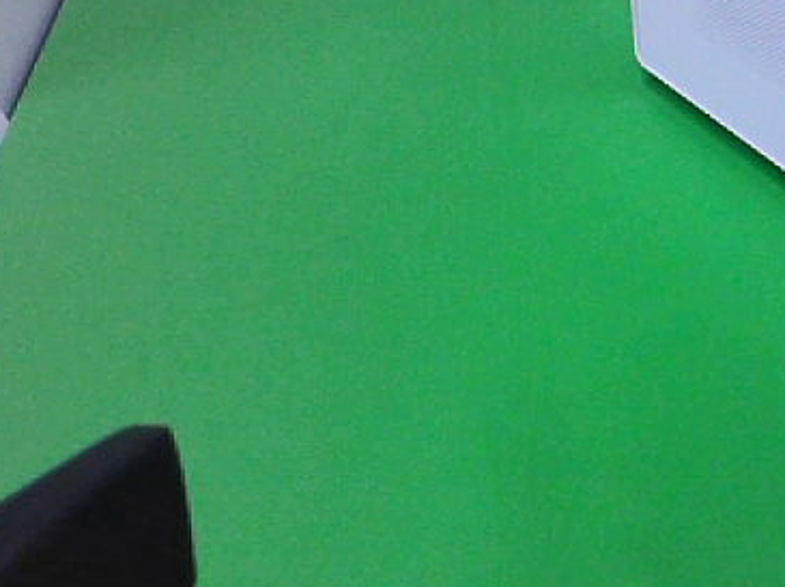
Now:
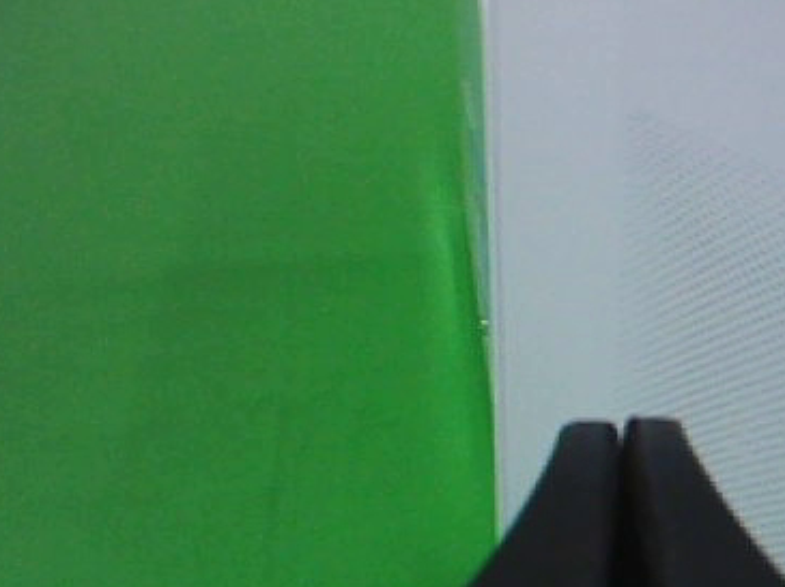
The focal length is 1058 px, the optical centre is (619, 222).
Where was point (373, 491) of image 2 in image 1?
[555, 2]
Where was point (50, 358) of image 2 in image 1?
out of view
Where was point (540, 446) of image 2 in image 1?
out of view
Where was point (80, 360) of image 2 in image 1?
out of view
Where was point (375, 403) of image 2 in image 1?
out of view
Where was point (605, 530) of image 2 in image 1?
on the gripper
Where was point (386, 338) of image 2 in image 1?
out of view
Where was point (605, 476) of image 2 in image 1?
on the gripper
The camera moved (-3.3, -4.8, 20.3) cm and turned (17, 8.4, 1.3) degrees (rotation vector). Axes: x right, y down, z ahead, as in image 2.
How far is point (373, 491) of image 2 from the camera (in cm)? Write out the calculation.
In image 1: (555, 2)
Lens distortion: small
Without the rotation = (555, 2) rotated by (-17, -8.4, -1.3) degrees = (397, 322)
Disparity in y = 322 - 491 = -169 px
Pixels from centre = 322 - 222 = 100 px
Depth = (focal length * move down - pixels from centre * move ahead) / disparity = (1058 * (-4.8) - 100 * 20.3) / (-169) = (-5078.4 - 2030) / (-169) = -7108.4 / (-169) = 42.1 cm
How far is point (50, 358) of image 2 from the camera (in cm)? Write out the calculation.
In image 1: out of view, so can't triangulate
Depth by eye: about 49.4 cm
